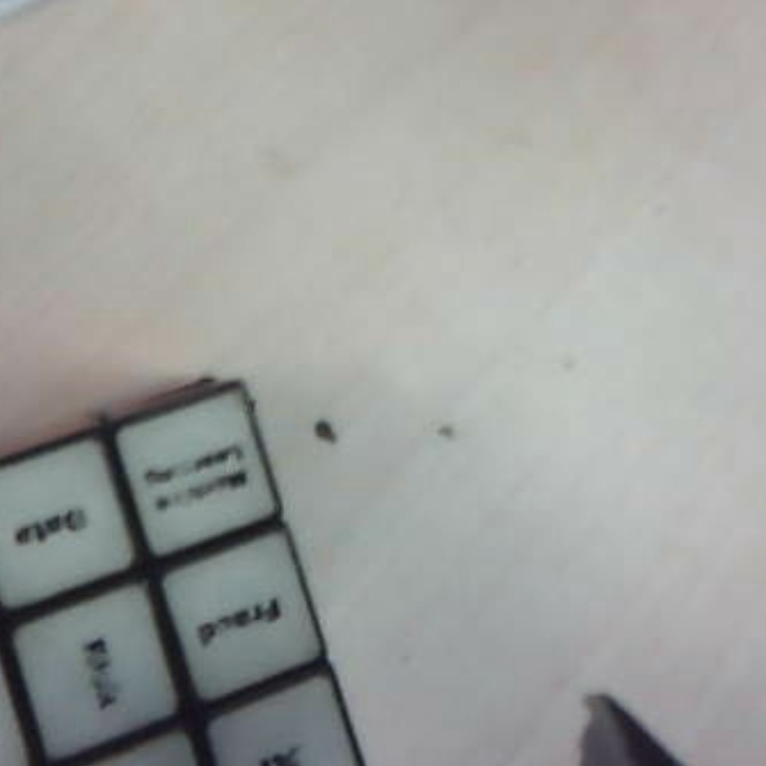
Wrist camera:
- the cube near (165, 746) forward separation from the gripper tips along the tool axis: 2.1 cm
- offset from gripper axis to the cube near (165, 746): left by 0.5 cm, then down by 3.3 cm
